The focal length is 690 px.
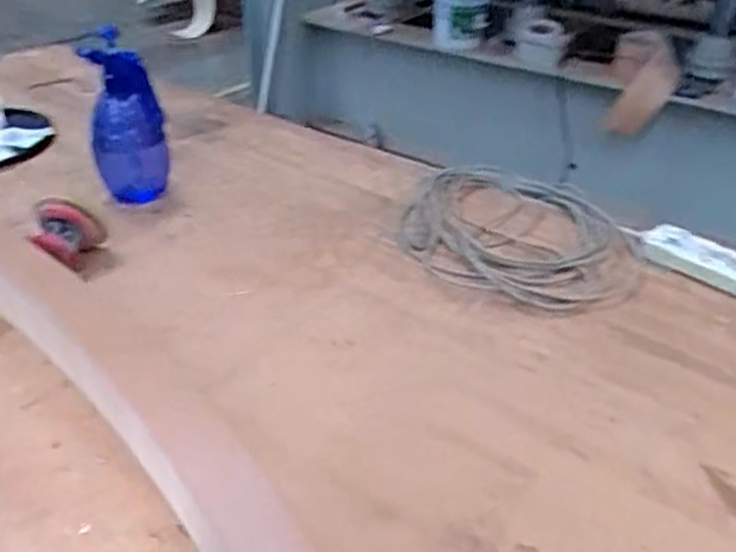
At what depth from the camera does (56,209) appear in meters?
1.026

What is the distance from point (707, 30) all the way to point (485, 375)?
6.738ft

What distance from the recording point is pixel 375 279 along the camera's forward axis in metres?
1.052

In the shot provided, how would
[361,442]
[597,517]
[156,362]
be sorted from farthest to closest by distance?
[156,362] > [361,442] > [597,517]

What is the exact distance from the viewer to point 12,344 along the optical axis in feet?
2.981

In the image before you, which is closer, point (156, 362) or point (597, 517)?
point (597, 517)

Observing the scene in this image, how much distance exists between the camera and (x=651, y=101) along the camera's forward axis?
7.532ft

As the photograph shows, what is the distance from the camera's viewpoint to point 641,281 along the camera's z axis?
1.017 metres

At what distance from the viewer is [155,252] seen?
108.5cm

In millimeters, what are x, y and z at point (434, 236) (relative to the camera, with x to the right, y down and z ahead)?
(105, -63, 1098)

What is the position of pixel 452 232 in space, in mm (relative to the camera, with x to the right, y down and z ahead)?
(135, -70, 1104)

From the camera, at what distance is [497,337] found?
93.3cm

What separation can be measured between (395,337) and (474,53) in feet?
6.442

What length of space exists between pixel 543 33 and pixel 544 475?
2.163 metres

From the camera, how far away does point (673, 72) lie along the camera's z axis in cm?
221.5

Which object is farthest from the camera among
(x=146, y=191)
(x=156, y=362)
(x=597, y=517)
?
(x=146, y=191)

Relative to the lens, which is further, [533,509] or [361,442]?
[361,442]

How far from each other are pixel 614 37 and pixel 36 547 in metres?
2.323

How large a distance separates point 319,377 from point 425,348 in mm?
151

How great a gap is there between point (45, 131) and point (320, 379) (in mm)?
877

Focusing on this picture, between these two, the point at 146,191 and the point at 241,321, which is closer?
the point at 241,321

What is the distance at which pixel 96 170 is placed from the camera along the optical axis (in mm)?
1269

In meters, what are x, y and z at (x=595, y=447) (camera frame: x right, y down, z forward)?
(0.251, 0.189, 0.763)
